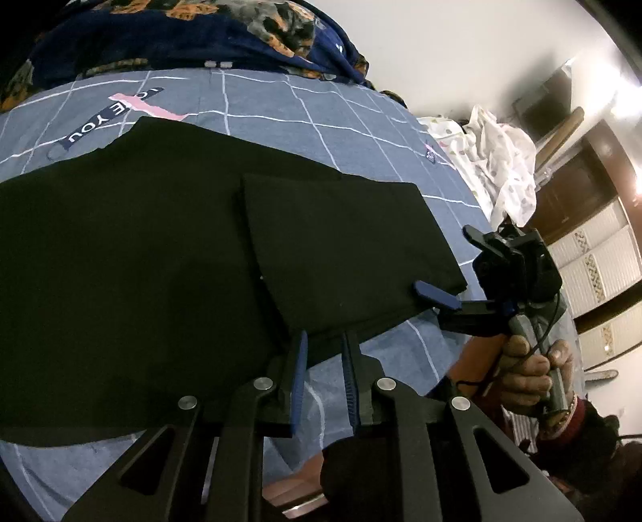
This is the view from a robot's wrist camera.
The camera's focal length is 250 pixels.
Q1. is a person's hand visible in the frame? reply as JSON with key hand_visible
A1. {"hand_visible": true}

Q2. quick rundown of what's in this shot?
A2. A dark piece of fabric, partly folded over, lies on a blue-grey sheet with white lines. Gripper jaws come in from the bottom edge, and a hand on the right holds another gripper device. There's a navy patterned fabric at the top and a crumpled white item further back on the right.

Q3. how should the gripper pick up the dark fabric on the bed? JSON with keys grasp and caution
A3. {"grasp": "pinch a free edge or corner of the fabric between the jaw tips", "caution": "lift gently and avoid catching the sheet underneath"}

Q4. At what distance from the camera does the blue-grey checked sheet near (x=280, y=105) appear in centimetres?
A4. It's 28.8 centimeters away.

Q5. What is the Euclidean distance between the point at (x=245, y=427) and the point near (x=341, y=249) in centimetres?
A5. Around 16.8 centimeters.

